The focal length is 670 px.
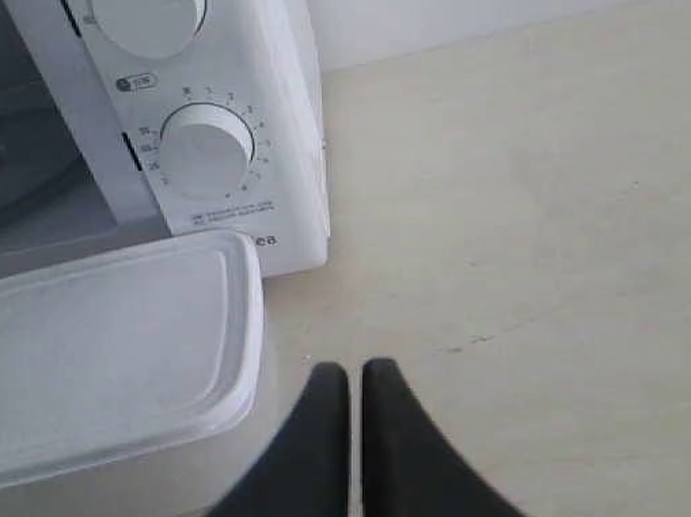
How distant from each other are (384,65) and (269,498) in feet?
2.077

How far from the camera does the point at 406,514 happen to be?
2.82 inches

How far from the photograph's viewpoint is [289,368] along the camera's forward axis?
370 mm

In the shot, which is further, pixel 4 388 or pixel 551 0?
pixel 551 0

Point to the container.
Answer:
[83, 367]

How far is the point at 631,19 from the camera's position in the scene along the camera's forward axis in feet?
2.073

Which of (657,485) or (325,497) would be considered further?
(657,485)

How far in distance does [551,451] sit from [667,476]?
0.151 ft

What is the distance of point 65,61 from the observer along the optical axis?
0.312 metres

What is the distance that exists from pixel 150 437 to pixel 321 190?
205mm

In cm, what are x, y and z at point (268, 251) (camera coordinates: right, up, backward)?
(-4.5, 0.4, -38.8)

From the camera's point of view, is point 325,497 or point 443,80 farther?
point 443,80

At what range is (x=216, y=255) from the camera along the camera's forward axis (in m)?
0.364

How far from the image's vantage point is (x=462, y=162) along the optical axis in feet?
1.633

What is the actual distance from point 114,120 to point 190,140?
0.040 meters

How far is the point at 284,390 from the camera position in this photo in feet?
1.177

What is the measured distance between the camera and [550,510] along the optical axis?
0.280 meters

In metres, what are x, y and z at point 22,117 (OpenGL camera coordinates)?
(-0.276, 0.121, -0.575)
